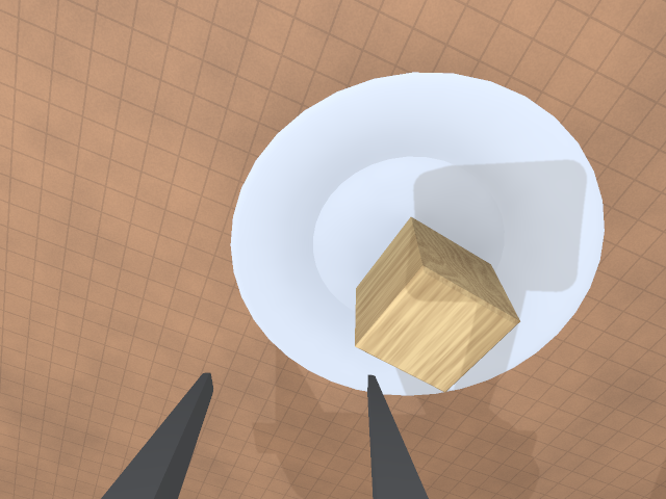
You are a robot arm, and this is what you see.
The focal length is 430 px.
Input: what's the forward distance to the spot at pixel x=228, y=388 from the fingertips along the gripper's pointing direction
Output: The fingertips would draw even with the spot at pixel x=228, y=388 after a forward move of 7 cm.
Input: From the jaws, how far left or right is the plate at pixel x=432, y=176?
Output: To line the gripper up with the plate, it needs to move 5 cm right.
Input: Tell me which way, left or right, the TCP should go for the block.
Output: In this image, the block sits on the gripper's right.
